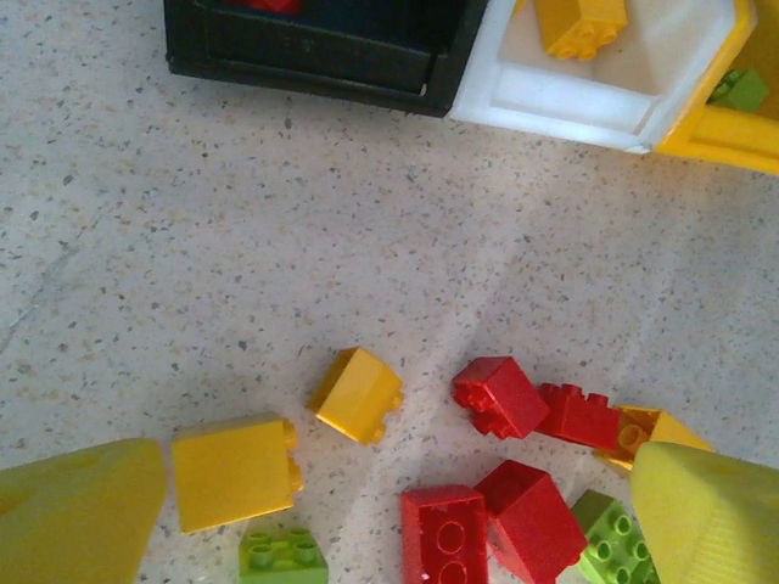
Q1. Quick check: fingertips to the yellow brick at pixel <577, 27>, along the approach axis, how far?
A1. 22.4 centimetres.

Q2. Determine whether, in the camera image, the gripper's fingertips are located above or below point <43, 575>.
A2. Above.

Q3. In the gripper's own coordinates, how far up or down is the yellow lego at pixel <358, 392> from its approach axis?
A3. Down by 4.7 centimetres.

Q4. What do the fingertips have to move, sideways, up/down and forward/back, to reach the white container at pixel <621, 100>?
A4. Right by 11.1 centimetres; up by 5.1 centimetres; forward by 18.6 centimetres.

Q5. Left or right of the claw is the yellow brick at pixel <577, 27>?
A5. Right.

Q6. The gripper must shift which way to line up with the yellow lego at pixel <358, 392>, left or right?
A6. Left.

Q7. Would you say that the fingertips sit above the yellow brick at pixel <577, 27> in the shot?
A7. No.

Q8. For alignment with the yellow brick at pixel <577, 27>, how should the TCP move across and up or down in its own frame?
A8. Right by 9.6 centimetres; up by 8.5 centimetres.

